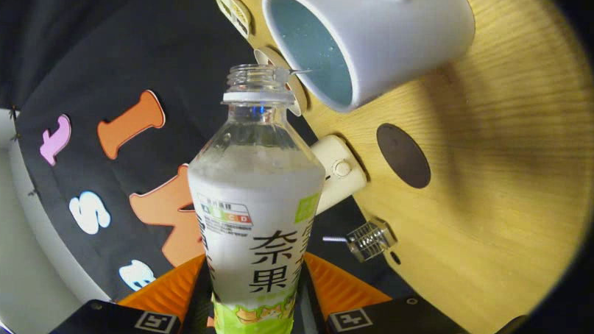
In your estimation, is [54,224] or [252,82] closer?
[252,82]

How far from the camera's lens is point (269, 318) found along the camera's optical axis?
0.113 meters

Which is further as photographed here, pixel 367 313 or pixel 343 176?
pixel 343 176

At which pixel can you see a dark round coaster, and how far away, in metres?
[403, 155], 0.275 metres

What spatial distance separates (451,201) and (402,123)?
114 mm

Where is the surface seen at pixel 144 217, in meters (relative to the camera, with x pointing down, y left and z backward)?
(0.210, 0.515, -0.697)

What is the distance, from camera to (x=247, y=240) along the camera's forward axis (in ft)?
0.292

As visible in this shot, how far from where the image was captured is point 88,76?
2.059ft

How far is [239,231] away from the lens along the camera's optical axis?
0.087 m

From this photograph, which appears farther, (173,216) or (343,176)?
(173,216)

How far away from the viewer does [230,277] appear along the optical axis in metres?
0.100

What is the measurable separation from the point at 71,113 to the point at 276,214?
1099mm

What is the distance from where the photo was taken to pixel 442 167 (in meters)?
0.212

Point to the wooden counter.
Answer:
(512,176)

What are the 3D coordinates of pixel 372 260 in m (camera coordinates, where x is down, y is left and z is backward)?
(0.369, -0.273, -0.759)

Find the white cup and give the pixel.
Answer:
(365, 39)

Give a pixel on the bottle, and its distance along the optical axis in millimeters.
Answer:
(255, 226), 86 millimeters

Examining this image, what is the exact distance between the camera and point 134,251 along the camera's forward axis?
721 millimetres

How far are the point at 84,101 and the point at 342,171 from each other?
985mm

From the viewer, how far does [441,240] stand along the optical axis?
0.954 ft

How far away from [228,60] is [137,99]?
35.3 centimetres
